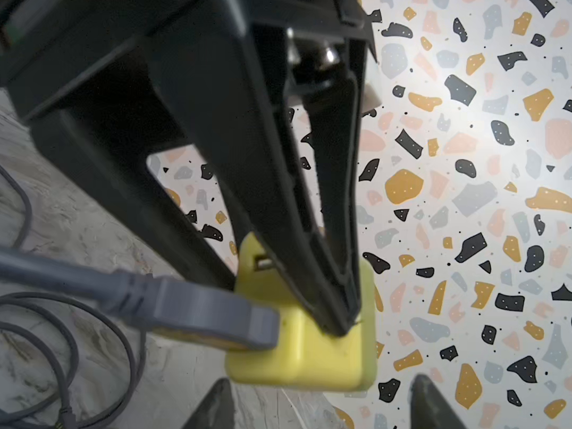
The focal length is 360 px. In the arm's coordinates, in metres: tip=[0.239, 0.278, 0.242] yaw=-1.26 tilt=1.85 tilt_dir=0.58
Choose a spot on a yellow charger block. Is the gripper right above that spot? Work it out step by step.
Yellow charger block: pixel (306, 359)
Spot straight below the gripper: (325, 395)
Gap right in the image ≈ -0.013 m
Gap up in the image ≈ -0.009 m, ignoring height (the point only appears above the landing spot because of the viewpoint)
Image right, in the arm's axes = (cos(yaw), sin(yaw)) = (cos(-1.26), sin(-1.26)) = (0.306, -0.952)
Image up, in the arm's axes = (-sin(yaw), cos(yaw)) = (0.952, 0.306)
Move = gap right · image right + gap up · image up = -0.013 · (0.306, -0.952) + (-0.009) · (0.952, 0.306) = (-0.013, 0.010) m
Goal = tip + move = (0.239, 0.278) + (-0.013, 0.010) = (0.226, 0.288) m
Length of the move = √((-0.013)² + 0.010²) = 0.016 m
Lined up (within 0.02 m)? 0.016 < 0.02, so yes
